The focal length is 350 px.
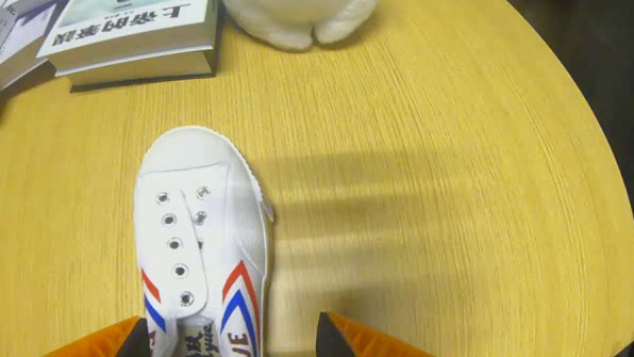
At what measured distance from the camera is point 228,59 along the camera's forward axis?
304 mm

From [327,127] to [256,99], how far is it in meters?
0.066

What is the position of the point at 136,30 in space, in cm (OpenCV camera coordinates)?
(-13.7, -14.0, 23.0)

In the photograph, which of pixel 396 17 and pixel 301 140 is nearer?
pixel 301 140

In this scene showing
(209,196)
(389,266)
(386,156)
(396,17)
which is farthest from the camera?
(396,17)

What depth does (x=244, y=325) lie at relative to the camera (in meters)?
0.164

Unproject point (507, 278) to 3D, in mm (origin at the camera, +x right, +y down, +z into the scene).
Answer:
(154, 85, 233)

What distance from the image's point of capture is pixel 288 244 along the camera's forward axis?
23.7cm

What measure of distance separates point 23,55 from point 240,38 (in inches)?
9.32

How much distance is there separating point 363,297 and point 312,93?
189mm

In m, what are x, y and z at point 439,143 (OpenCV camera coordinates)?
(0.103, -0.033, 0.276)

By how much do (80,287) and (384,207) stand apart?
0.802 ft

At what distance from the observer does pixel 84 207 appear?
0.242 m

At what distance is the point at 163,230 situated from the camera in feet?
0.587

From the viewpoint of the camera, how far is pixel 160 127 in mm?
273

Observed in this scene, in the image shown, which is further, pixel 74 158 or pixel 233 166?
pixel 74 158

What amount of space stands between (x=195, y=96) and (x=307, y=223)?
0.161m

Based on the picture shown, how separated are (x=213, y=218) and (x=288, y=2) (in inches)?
8.14

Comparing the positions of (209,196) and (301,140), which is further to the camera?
(301,140)

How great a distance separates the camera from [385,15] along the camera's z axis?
1.116ft

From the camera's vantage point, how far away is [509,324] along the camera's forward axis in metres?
0.219

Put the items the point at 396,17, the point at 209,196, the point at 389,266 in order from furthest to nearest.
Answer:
the point at 396,17 → the point at 389,266 → the point at 209,196

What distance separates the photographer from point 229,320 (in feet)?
0.532
